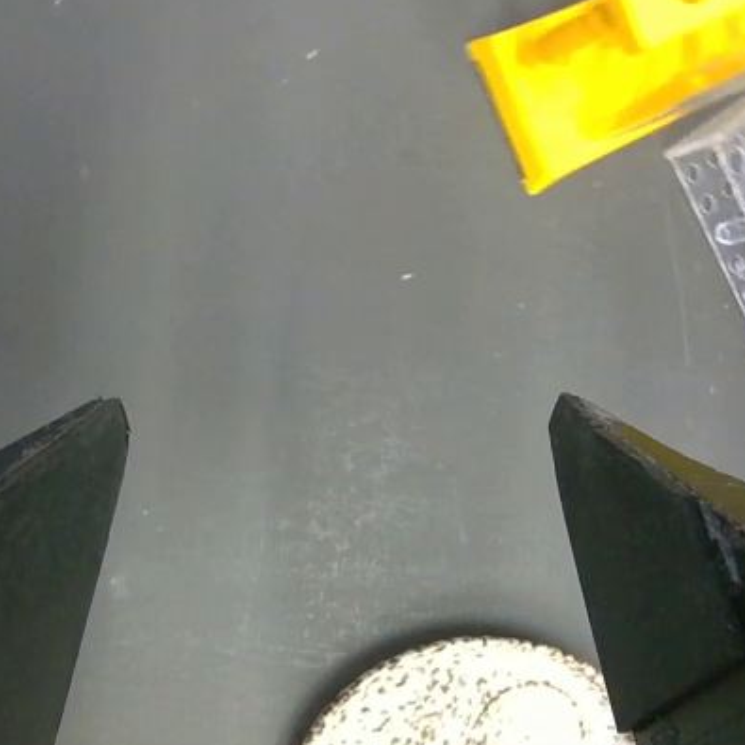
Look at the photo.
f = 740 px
- What lateral offset do the fingertips have to make up to be aligned with the round speckled plate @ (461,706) in cm? Tell me briefly.
- For the round speckled plate: 5.8 cm right.
- Compute the depth of the round speckled plate in camera coordinates. Answer in cm. Tell me briefly.
- Somewhere near 33.0 cm.
